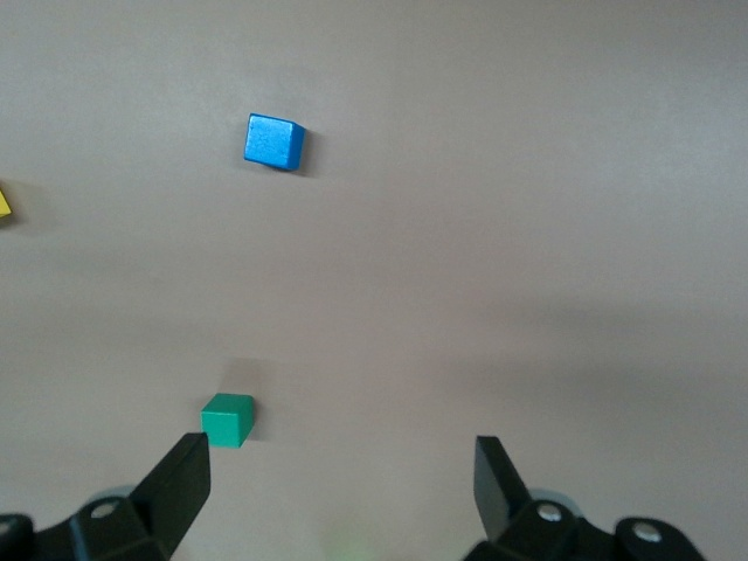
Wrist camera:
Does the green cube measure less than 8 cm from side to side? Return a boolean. True
